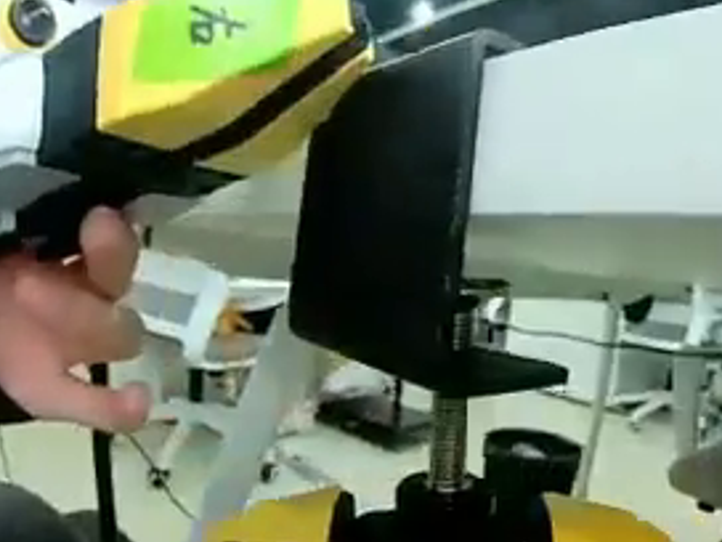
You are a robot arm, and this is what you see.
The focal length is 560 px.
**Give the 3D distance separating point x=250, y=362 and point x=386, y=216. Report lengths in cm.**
Roughly 151.2 cm in a straight line.

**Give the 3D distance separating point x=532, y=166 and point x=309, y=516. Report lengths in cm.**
Roughly 7.3 cm in a straight line.

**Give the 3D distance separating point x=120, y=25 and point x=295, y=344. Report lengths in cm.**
Roughly 60.8 cm in a straight line.

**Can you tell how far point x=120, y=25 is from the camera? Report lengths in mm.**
Around 89 mm.

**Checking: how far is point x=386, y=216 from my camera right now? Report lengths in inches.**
3.7 in.

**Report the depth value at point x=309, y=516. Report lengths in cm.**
Somewhere near 9.7 cm.

